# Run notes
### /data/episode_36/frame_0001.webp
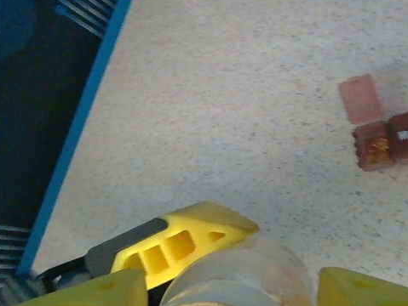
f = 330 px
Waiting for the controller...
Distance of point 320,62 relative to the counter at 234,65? 12.1 cm
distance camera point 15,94 63.0 cm
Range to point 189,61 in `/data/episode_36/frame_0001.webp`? 49.8 cm
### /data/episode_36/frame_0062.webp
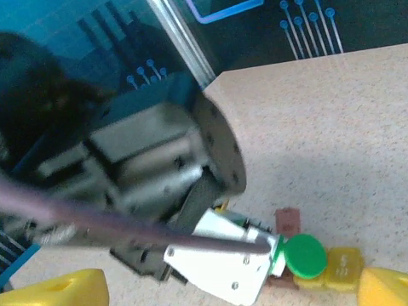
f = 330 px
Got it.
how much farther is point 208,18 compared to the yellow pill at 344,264 55.9 cm
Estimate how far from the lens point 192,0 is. 83.7 cm
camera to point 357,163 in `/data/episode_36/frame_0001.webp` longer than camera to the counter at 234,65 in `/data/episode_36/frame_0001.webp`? nope
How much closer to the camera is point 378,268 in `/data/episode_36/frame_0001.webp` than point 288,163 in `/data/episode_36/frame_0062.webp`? 22.6 cm
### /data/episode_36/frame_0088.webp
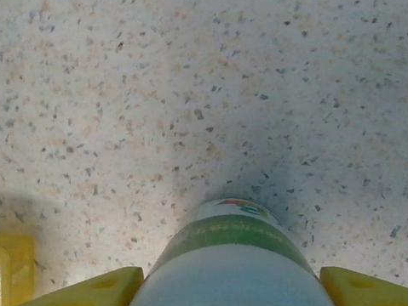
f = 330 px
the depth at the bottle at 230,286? 6.1 cm
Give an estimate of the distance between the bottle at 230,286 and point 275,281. 0.9 cm
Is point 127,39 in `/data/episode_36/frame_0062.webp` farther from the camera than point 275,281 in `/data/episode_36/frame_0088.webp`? yep
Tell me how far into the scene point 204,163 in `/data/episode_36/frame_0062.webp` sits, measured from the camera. 15.4 cm
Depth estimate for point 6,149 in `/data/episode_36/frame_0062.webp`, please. 15.6 cm
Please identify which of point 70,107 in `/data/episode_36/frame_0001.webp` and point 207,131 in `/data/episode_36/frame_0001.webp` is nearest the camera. point 207,131 in `/data/episode_36/frame_0001.webp`
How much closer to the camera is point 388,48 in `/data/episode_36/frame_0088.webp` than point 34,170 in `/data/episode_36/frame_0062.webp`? 3.3 cm
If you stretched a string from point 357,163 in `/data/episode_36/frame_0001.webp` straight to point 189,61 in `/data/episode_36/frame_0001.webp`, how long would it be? 29.9 cm
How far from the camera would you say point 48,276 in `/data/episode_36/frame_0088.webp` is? 15.3 cm
